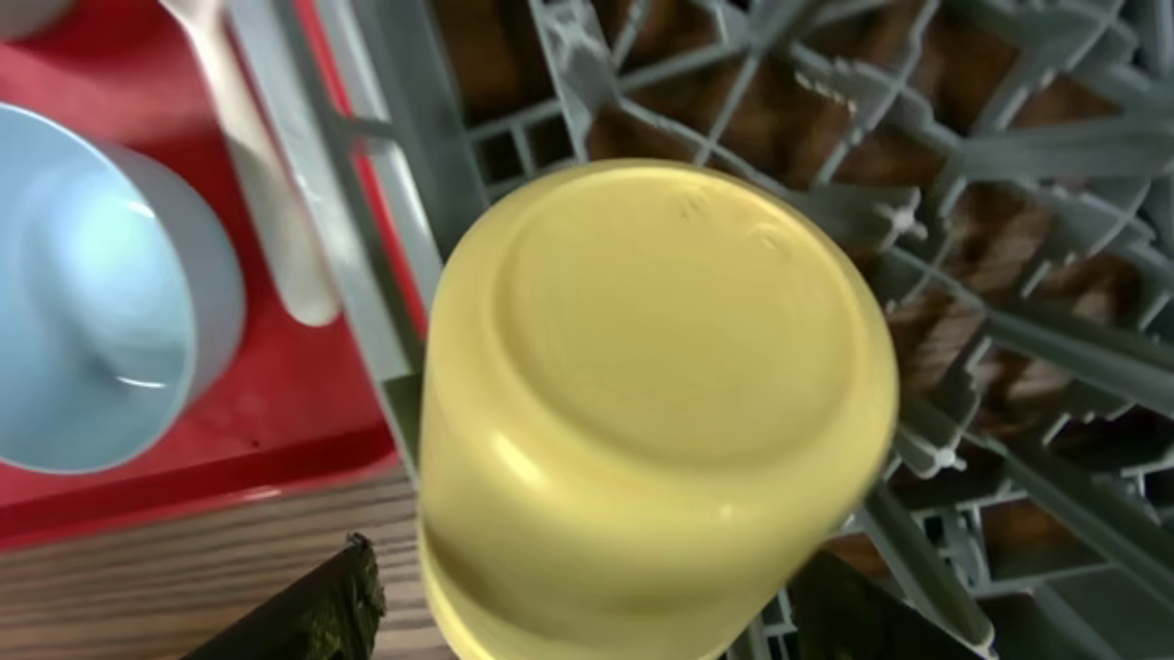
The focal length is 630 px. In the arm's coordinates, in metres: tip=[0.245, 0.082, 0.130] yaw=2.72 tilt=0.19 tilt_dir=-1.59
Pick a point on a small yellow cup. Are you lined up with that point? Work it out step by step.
Small yellow cup: at (649, 406)
Going straight down, the gripper lands at: (617, 348)
Offset right in the image ≈ 0.008 m
Offset up in the image ≈ 0.033 m, after correcting for the viewing angle (in raw pixels, the point is below the landing spot)
Image right, in the arm's axes = (cos(yaw), sin(yaw)) = (cos(2.72), sin(2.72)) = (-0.912, 0.409)
Image up, in the arm's axes = (-sin(yaw), cos(yaw)) = (-0.409, -0.912)
Move = offset right × image right + offset up × image up = 0.008 × (-0.912, 0.409) + 0.033 × (-0.409, -0.912) = (-0.021, -0.027) m
Target = tip + move = (0.245, 0.082) + (-0.021, -0.027) = (0.224, 0.055) m
Length of the move = √((-0.021)² + (-0.027)²) = 0.034 m
Lined up (within 0.02 m)? 0.034 ≥ 0.02, so no
